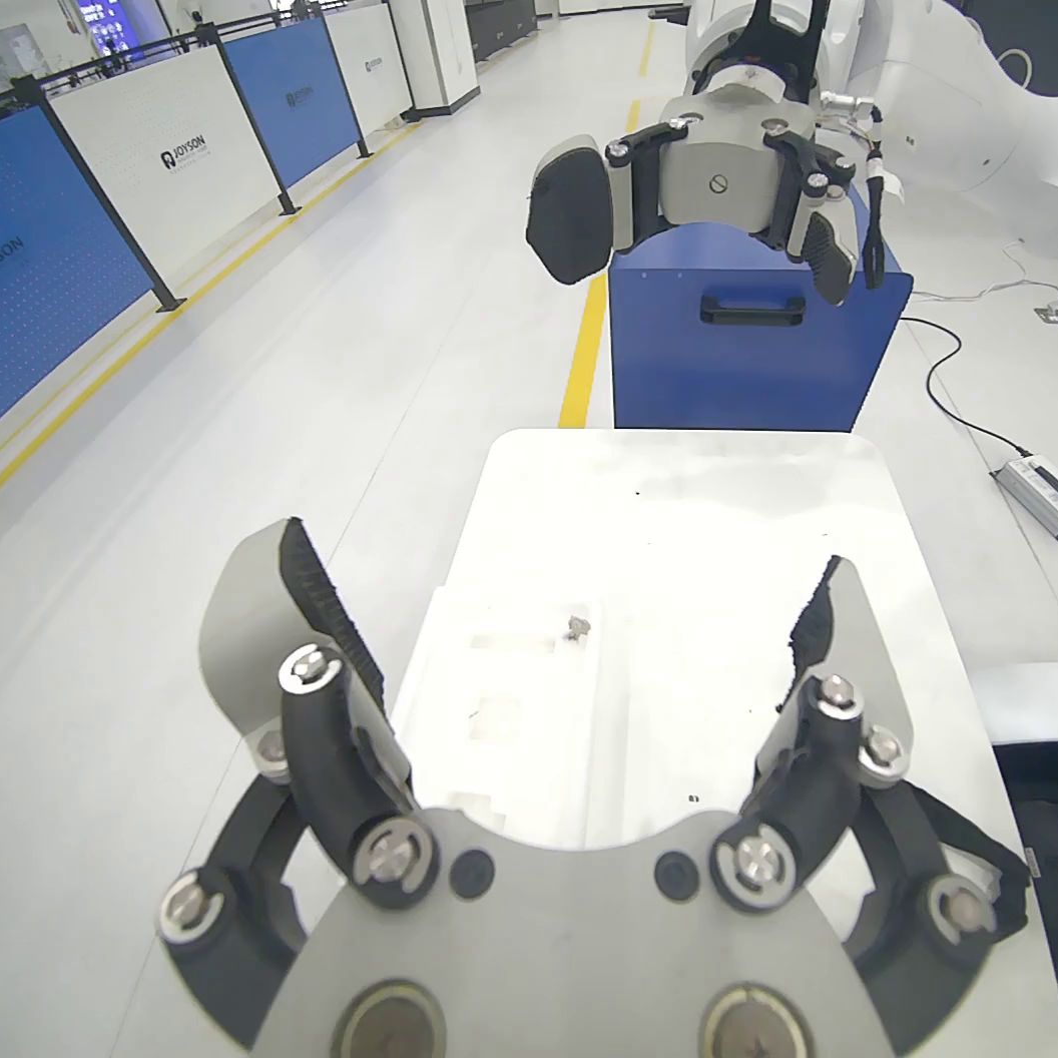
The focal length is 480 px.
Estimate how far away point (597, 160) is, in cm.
20.5
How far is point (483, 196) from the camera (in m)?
3.241
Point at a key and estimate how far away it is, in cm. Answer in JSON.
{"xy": [575, 628], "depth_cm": 52.2}
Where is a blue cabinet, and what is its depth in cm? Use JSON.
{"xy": [754, 346], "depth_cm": 70.5}
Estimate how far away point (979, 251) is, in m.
2.307
